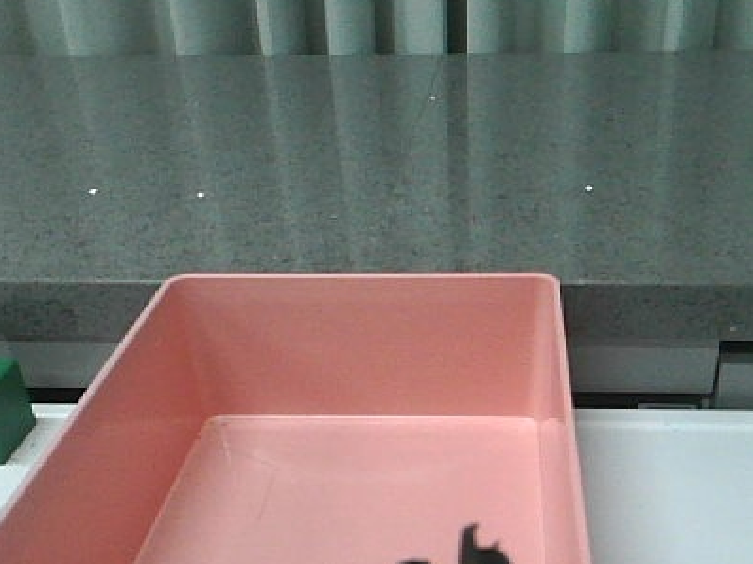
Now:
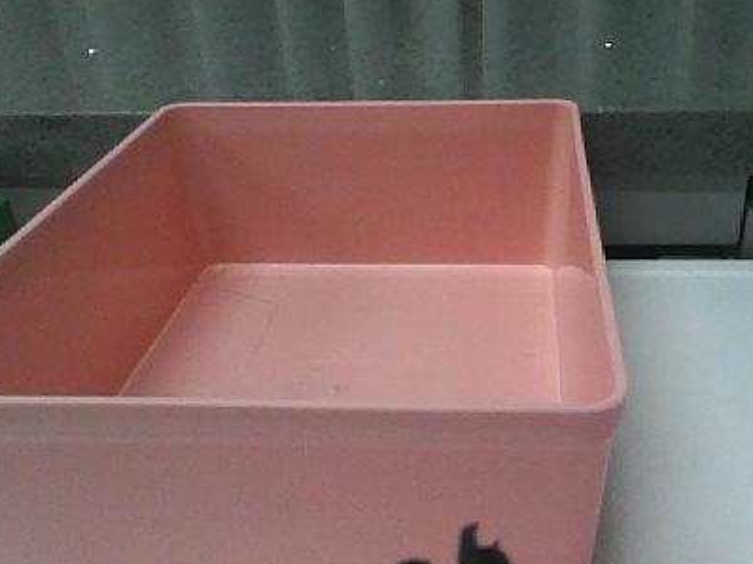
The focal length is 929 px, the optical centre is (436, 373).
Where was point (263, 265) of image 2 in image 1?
[261, 418]
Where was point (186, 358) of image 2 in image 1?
[190, 534]
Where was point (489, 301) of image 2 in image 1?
[476, 462]
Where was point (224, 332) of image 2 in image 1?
[225, 500]
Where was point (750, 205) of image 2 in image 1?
[723, 359]
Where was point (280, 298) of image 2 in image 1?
[278, 458]
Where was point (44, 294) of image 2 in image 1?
[60, 512]
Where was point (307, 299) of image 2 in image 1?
[304, 460]
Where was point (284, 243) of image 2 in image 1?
[281, 398]
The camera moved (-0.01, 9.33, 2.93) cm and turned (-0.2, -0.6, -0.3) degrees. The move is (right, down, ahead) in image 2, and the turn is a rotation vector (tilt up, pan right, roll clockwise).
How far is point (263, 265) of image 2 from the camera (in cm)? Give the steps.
Match in image 1: (261, 418)
Lens distortion: small
Without the rotation = (261, 418) rotated by (0.2, 0.6, 0.3) degrees = (271, 414)
Shift in y = 414 - 265 = 149 px
Pixels from centre = 414 - 373 = 41 px
Depth = (focal length * move down - pixels from centre * move ahead) / shift = (929 * 9.33 - 41 * 2.93) / 149 = (8667.57 - 120.13) / 149 = 8547.44 / 149 = 57.4 cm
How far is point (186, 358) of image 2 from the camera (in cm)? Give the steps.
Match in image 1: (190, 534)
Lens distortion: small
Without the rotation = (190, 534) rotated by (0.2, 0.6, 0.3) degrees = (200, 529)
Shift in y = 529 - 358 = 171 px
Pixels from centre = 529 - 373 = 156 px
Depth = (focal length * move down - pixels from centre * move ahead) / shift = (929 * 9.33 - 156 * 2.93) / 171 = (8667.57 - 457.08) / 171 = 8210.49 / 171 = 48.0 cm
